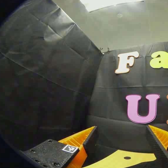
Depth of the surface at (100, 19) from the viewer? Tell me briefly. -> Maybe 164.3 cm.
Which one is farther, camera-wise: the surface at (111, 116) or the surface at (157, 89)? Tell me briefly. -> The surface at (111, 116), I'd say.
Would the surface at (127, 17) be more than 88 cm from the camera in this shot? Reply YES or NO. -> YES
what depth is the surface at (165, 18) at
Tell me briefly. -> About 86.8 cm.
Which is further off, the surface at (55, 52) or the surface at (111, 38)? Tell me briefly. -> I'd go with the surface at (111, 38).
